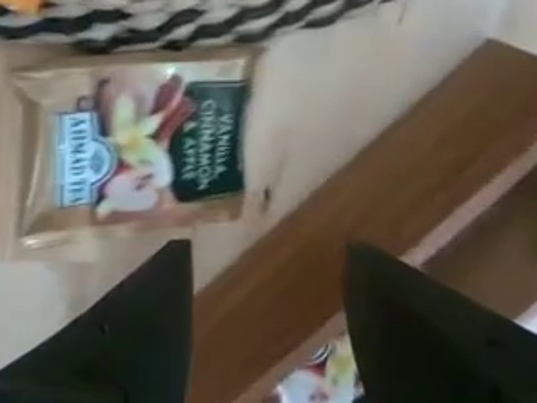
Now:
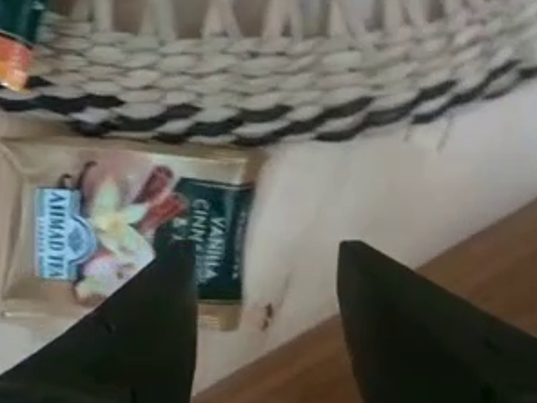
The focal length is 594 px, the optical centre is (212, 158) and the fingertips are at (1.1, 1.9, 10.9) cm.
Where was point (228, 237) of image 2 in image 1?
[233, 132]
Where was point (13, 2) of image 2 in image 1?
out of view
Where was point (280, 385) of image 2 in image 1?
[285, 263]
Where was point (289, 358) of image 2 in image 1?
[289, 232]
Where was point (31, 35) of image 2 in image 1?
out of view
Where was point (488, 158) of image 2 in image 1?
[435, 26]
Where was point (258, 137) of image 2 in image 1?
[256, 32]
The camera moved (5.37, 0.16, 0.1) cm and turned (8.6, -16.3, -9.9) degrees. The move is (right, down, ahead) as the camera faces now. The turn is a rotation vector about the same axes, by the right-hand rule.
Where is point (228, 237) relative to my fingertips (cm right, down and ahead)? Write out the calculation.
Match in image 1: (233, 132)
Lens distortion: small
Without the rotation = (233, 132) rotated by (-8.6, 16.3, 9.9) degrees = (405, 242)
Shift in x = 405 - 228 = 177 px
Pixels from centre = 405 - 212 = 193 px
Depth = (focal length * move right - pixels from centre * move ahead) / shift = (594 * 5.37 - 193 * 0.1) / 177 = (3189.78 - 19.3) / 177 = 3170.48 / 177 = 17.9 cm
Right of the camera = (x - centre x) * depth / focal length = (228 - 212) * 17.9 / 594 = 0.5 cm
Down from the camera = (y - centre y) * depth / focal length = (237 - 158) * 17.9 / 594 = 2.4 cm
Offset = (right, down, depth) - fingertips = (0.5, 2.4, 17.9) - (1.1, 1.9, 10.9) = (-0.6, 0.5, 7.0) cm
Is that point where the fingertips would close? no
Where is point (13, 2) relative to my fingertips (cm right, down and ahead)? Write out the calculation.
Match in image 1: out of view, so can't triangulate
Depth ≈ 14.6 cm
Right of the camera = (x - centre x) * depth / focal length = (13 - 212) * 14.6 / 594 = -4.9 cm
Down from the camera = (y - centre y) * depth / focal length = (2 - 158) * 14.6 / 594 = -3.8 cm
Offset = (right, down, depth) - fingertips = (-4.9, -3.8, 14.6) - (1.1, 1.9, 10.9) = (-6.0, -5.7, 3.7) cm
Is that point where the fingertips would close? no
